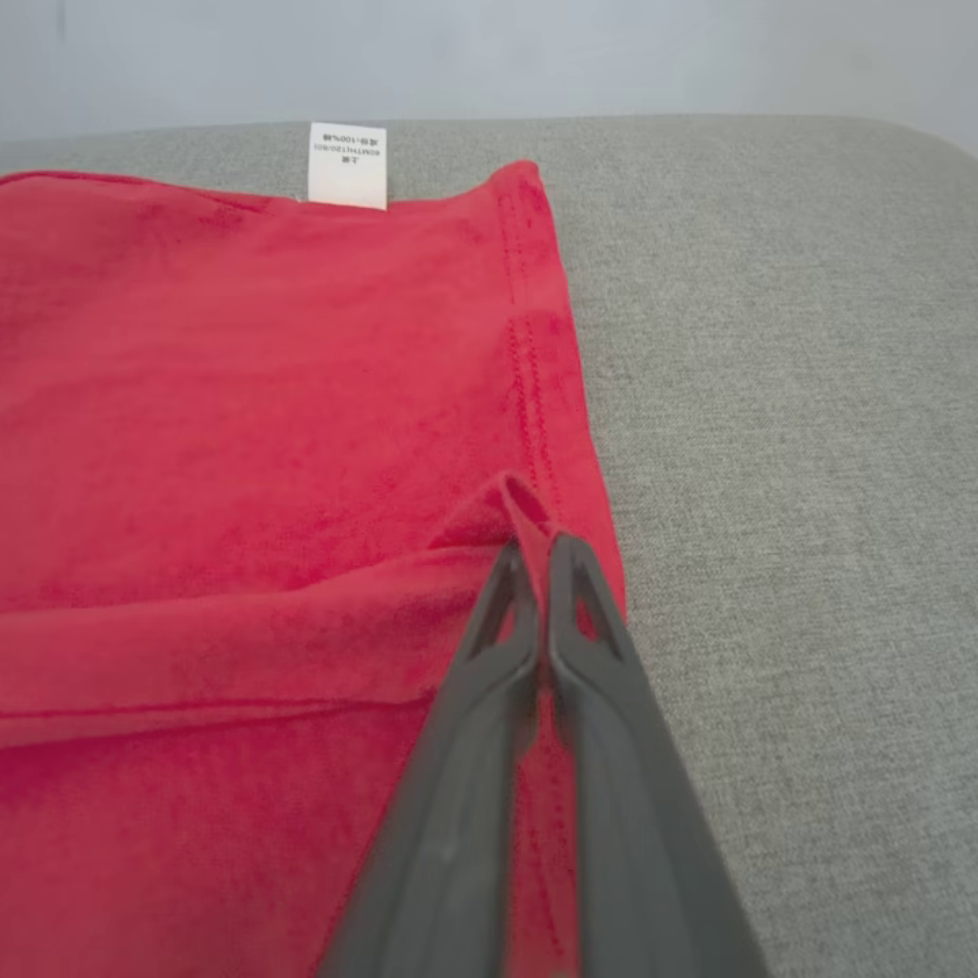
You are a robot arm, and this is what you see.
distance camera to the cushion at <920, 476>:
19 centimeters
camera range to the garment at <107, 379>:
18 centimeters
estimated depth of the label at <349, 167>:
22 centimeters
